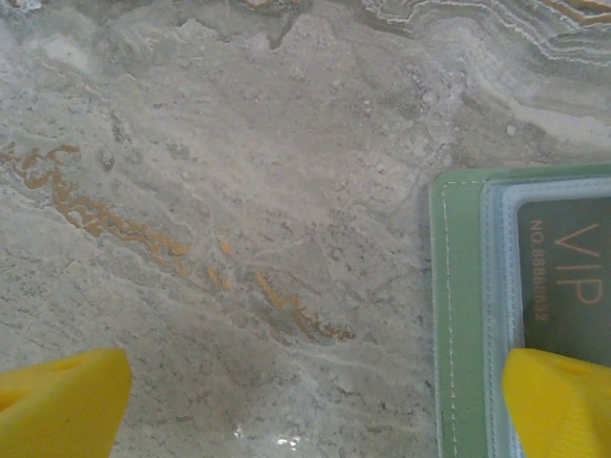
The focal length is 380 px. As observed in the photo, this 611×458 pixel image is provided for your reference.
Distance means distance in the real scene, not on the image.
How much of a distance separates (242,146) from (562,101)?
0.302 feet

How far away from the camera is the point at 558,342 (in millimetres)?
93

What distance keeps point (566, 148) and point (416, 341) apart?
68 mm

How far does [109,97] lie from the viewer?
0.118m

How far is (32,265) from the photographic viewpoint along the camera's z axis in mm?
118

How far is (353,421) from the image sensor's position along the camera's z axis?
4.18 inches

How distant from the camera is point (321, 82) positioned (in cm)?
11.1

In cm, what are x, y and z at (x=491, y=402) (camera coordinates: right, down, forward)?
(5.0, 4.8, 10.2)

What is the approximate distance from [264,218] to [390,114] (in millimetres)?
47

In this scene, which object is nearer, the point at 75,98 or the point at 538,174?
the point at 538,174

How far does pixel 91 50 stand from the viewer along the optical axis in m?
0.119

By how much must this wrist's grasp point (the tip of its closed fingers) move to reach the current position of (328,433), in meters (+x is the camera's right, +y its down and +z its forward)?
(0.004, 0.023, 0.014)

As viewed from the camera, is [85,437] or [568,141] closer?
[85,437]

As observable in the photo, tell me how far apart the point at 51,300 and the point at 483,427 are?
0.135 meters

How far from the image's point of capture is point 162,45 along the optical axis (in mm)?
117

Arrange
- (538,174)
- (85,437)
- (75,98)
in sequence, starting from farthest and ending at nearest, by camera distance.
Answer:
(75,98), (538,174), (85,437)

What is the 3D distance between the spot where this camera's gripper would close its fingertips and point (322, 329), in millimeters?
16

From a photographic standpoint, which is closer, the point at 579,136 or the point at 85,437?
the point at 85,437

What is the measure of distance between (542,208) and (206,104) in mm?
98

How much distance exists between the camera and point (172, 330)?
0.370ft

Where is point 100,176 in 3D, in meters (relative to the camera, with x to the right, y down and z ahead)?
(-0.066, -0.017, 0.117)

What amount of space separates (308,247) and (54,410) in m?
0.068

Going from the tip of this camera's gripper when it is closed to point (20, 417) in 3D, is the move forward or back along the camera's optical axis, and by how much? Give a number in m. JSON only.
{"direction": "back", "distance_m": 0.032}

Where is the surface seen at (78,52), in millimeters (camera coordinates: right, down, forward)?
(-75, -57, 120)

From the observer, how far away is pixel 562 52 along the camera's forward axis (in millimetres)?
104

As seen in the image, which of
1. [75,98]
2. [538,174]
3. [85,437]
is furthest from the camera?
[75,98]

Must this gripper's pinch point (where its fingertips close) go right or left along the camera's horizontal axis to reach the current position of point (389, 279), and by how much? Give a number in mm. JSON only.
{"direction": "right", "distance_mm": 21}
